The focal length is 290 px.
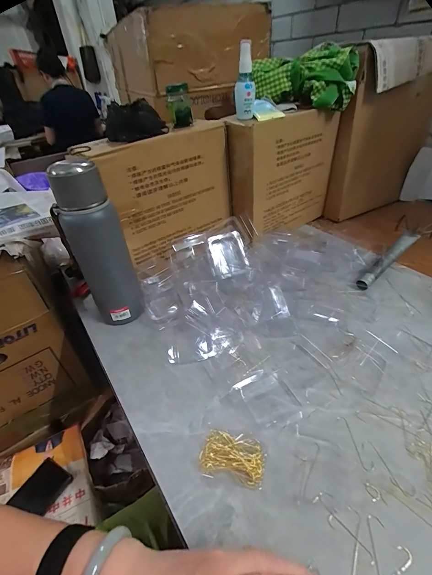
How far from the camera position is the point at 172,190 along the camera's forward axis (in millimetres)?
569

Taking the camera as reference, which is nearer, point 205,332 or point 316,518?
point 316,518

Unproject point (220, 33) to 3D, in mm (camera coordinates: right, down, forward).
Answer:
(11, -589, 665)

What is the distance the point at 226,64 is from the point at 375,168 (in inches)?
18.02

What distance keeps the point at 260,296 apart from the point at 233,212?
10.24 inches

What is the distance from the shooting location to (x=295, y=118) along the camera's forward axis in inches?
23.51

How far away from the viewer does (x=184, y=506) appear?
1.006 ft

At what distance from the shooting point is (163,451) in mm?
352

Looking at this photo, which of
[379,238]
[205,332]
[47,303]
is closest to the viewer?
[205,332]

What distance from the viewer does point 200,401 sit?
40.0 centimetres

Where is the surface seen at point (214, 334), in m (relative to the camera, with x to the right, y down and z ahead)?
(-0.002, 0.080, 0.492)

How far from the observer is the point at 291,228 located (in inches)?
29.85

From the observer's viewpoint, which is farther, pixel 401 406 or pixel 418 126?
pixel 418 126

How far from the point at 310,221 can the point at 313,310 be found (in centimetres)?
37.5

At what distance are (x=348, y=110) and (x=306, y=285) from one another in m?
0.423

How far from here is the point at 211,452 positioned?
0.334 metres

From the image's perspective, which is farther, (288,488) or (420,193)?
(420,193)

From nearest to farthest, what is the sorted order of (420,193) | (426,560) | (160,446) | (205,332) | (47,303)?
(426,560)
(160,446)
(205,332)
(47,303)
(420,193)

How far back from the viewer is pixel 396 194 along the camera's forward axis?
85.6cm

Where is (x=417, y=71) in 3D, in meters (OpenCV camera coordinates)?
(0.464, -0.500, 0.663)

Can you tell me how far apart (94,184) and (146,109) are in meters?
0.189

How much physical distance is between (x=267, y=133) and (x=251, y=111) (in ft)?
0.203

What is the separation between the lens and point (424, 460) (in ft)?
1.061
